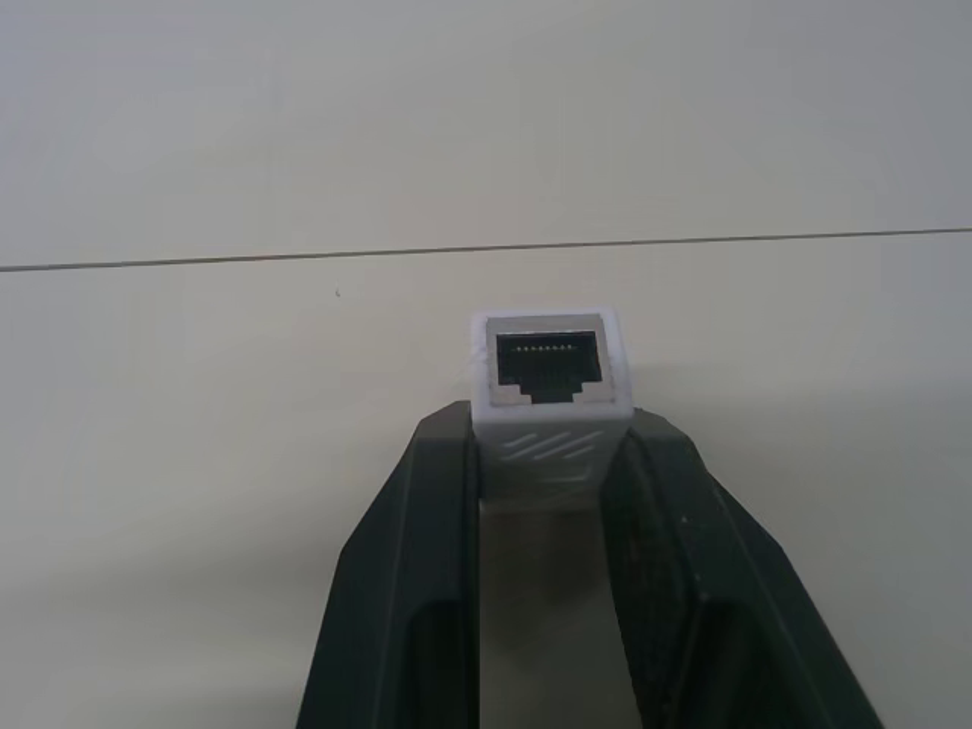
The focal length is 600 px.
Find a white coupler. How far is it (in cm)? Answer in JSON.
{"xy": [550, 380], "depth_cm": 7.9}
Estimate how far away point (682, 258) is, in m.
0.129
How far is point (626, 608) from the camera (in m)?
0.077
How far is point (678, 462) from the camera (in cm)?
7.2
